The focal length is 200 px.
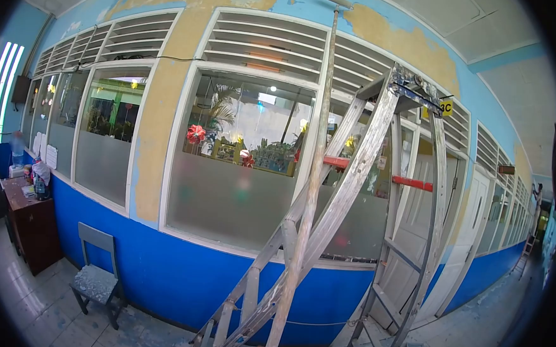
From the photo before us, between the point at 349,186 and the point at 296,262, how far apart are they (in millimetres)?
215

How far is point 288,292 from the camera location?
12.13 inches

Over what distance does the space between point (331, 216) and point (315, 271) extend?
3.195 ft

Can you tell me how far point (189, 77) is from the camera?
97.2 cm

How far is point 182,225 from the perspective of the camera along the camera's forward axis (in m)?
1.117

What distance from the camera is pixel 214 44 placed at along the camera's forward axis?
105.2 centimetres

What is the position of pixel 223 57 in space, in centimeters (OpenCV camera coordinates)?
(-35.2, -76.8, 108.2)

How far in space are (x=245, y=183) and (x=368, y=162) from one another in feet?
3.081

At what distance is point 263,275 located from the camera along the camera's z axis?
0.799 m

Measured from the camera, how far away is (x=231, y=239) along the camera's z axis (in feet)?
3.865

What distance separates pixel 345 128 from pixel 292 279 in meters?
0.597

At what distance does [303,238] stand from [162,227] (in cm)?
110.8

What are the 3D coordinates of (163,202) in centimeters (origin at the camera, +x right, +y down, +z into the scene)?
(-70.9, 18.7, 105.1)

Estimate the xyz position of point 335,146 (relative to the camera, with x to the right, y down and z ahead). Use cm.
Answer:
(22.4, -10.4, 73.3)

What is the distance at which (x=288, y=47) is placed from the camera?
1118mm

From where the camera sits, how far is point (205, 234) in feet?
3.740

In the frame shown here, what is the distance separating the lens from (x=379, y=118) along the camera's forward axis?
43.0 centimetres
